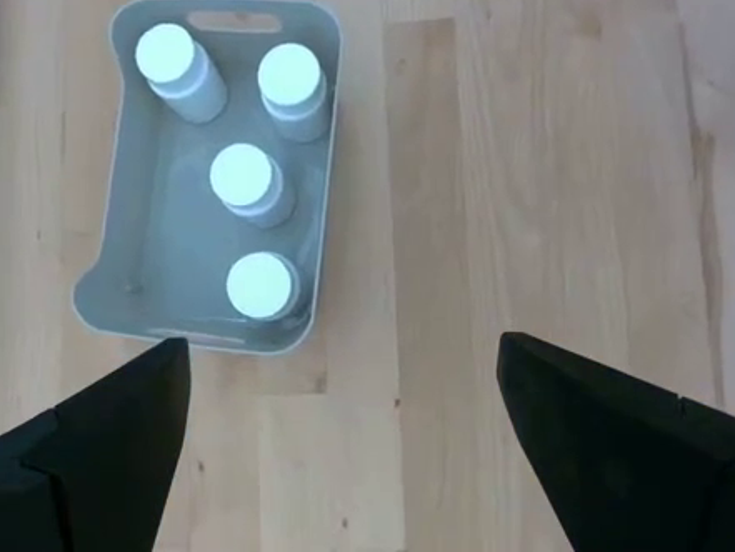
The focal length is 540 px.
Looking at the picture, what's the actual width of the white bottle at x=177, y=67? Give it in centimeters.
3.8 cm.
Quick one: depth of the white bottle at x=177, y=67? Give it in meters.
0.313 m.
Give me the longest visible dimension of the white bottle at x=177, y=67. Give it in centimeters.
7.2 cm.
